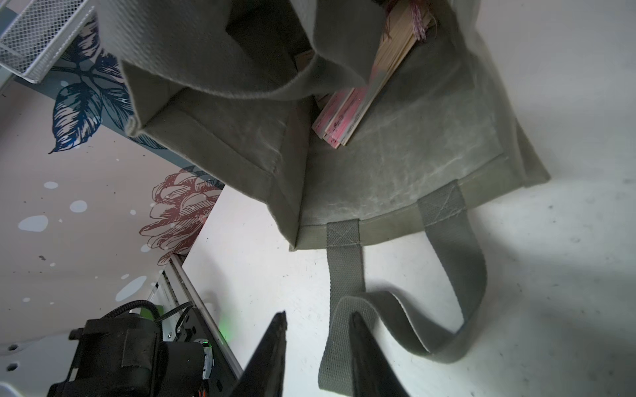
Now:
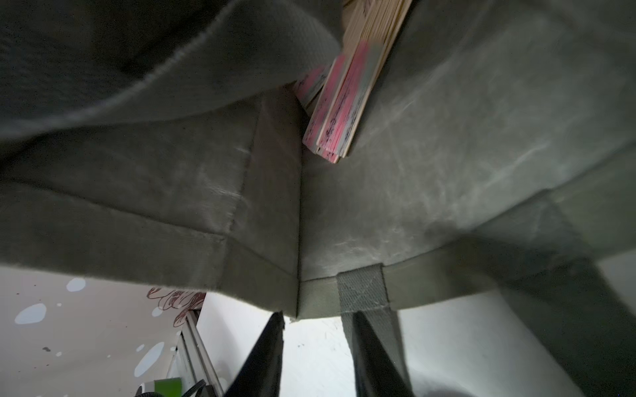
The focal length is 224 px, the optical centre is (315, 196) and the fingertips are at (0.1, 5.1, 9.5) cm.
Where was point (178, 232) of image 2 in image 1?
[247, 163]
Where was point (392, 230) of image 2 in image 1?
[369, 199]
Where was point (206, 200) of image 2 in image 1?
[261, 150]
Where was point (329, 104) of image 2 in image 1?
[339, 104]
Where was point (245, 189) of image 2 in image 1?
[281, 149]
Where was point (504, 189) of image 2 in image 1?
[438, 178]
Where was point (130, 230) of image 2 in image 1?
[226, 154]
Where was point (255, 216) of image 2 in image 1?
[284, 169]
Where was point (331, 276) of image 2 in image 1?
[323, 224]
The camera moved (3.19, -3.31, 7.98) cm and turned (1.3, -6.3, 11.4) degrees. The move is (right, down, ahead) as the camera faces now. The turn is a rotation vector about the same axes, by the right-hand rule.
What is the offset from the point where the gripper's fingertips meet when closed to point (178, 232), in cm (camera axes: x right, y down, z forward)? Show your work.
In image 1: (247, 163)
Lens distortion: small
Without the rotation = (247, 163) rotated by (-1.3, 6.3, -11.4) degrees = (269, 180)
Shift in x = 269 - 178 = 91 px
Pixels from centre = 269 - 315 = -46 px
Depth = (focal length × move right - pixels from centre × move ahead) / shift = (224 × 3.19 - (-46) × 7.98) / 91 = (714.56 - (-367.08)) / 91 = 1081.64 / 91 = 11.9 cm
Right of the camera ≈ -7.4 cm
Down from the camera ≈ 1.8 cm
From the fingertips = (right, down, depth) - fingertips = (-7.4, 1.8, 11.9) - (0.1, 5.1, 9.5) = (-7.5, -3.3, 2.4) cm
Between the fingers? no
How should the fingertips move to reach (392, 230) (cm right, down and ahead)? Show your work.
In image 1: (369, 199)
Lens distortion: small
Without the rotation = (369, 199) rotated by (-1.3, 6.3, -11.4) degrees = (396, 191)
Shift in y = 191 - 230 = -39 px
Pixels from centre = 191 - 196 = -5 px
Depth = (focal length × move down - pixels from centre × move ahead) / shift = (224 × (-3.31) - (-5) × 7.98) / (-39) = (-741.44 - (-39.9)) / (-39) = -701.54 / (-39) = 18.0 cm
Right of the camera = (x - centre x) × depth / focal length = (392 - 315) × 18.0 / 224 = 6.2 cm
Down from the camera = (y - centre y) × depth / focal length = (230 - 196) × 18.0 / 224 = 2.7 cm
From the fingertips = (right, down, depth) - fingertips = (6.2, 2.7, 18.0) - (0.1, 5.1, 9.5) = (6.1, -2.4, 8.5) cm
Between the fingers? no
